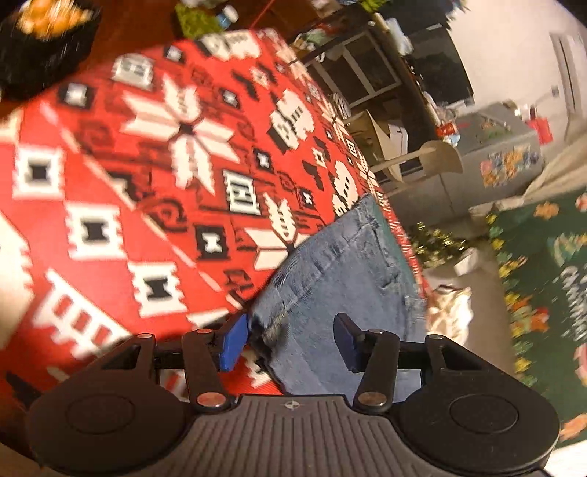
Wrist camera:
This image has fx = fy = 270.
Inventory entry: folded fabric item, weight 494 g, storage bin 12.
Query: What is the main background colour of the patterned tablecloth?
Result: The tablecloth is mainly red.
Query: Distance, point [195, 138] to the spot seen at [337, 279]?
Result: 18.3 cm
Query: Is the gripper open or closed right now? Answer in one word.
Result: Open
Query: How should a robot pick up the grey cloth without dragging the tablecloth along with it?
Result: Pinch only a raised fold of the grey cloth and lift it slowly straight up.
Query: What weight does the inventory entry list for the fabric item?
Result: 494 g
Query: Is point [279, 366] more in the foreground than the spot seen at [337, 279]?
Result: yes
